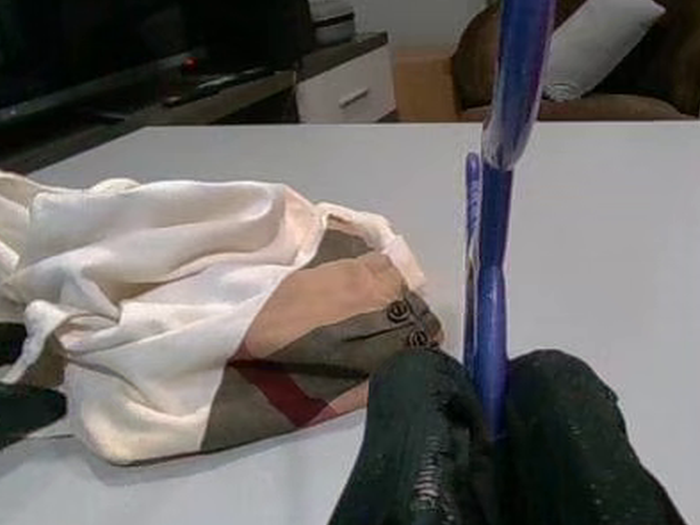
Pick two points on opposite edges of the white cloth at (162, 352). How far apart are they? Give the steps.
Real span ≈ 12.7 cm
Opposite edges: (153, 456), (177, 182)
Apparent span = √((177 - 153)² + (456 - 182)²) = 275 px
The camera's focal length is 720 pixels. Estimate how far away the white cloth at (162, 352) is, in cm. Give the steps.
Distance = focal length × real span / apparent span = 720 × 12.7 / 275 = 33.3 cm
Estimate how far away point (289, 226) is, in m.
0.394
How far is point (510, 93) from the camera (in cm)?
7.7
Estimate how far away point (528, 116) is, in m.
0.079
